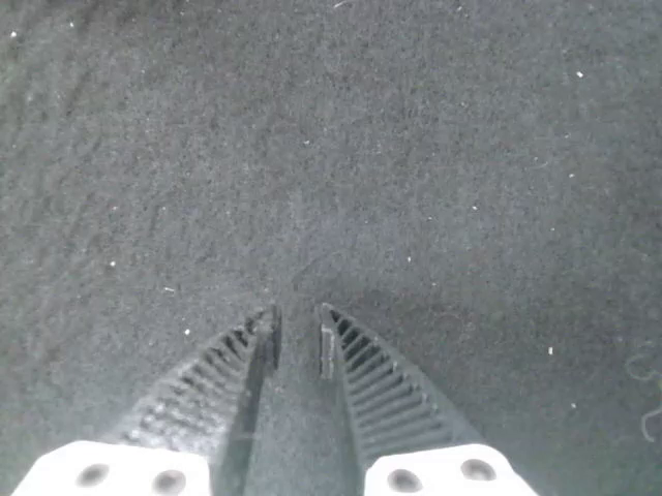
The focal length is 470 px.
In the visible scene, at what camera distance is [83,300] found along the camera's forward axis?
154 mm

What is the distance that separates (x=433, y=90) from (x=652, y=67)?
0.064 meters

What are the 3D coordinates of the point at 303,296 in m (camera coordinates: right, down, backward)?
(-0.007, 0.017, -0.146)

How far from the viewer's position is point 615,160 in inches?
5.45

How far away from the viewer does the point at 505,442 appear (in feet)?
0.455

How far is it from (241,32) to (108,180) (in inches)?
2.56

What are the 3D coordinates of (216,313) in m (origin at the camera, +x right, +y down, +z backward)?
(-0.034, 0.022, -0.149)

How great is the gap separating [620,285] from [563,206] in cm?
2.8

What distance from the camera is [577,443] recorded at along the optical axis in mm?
137

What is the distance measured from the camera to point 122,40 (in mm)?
157

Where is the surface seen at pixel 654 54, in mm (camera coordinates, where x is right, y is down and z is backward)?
(97, -56, -137)

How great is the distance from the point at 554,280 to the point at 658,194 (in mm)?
39

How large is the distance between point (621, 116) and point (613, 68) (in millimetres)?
14

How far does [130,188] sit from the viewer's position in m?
0.154

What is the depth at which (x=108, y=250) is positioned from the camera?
0.154 meters

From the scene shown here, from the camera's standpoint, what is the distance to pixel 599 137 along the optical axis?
13.9 cm

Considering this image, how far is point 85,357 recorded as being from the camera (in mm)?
153

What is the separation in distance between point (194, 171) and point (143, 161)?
18mm
